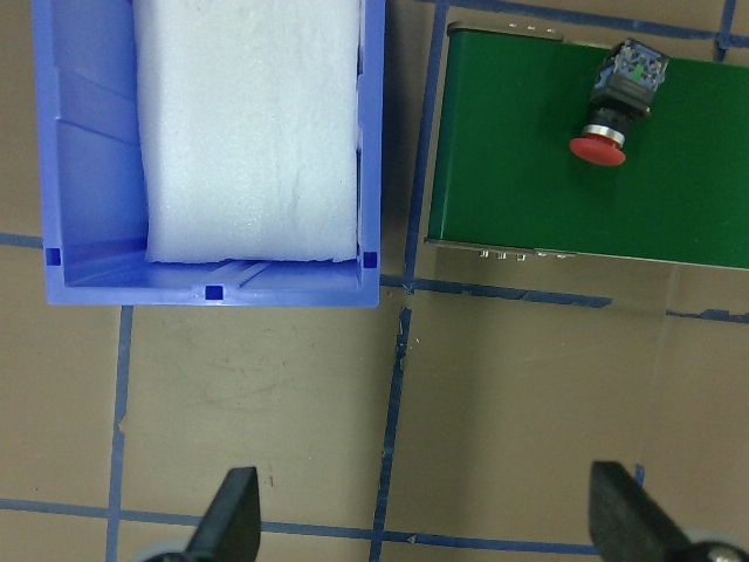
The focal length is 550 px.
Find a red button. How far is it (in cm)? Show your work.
Pixel: (597, 149)
Edges: (570, 142), (625, 156)
Size in pixels = √((625 - 570)² + (156 - 142)²) = 57 px
True size ≈ 4.0 cm
Distance = focal length × true size / size in pixels = 550 × 4.0 / 57 = 38.6 cm
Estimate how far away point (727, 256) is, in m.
0.411
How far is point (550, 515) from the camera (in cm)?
50.8
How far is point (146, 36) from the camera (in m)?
0.403
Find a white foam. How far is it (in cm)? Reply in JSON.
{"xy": [248, 81], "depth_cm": 41.0}
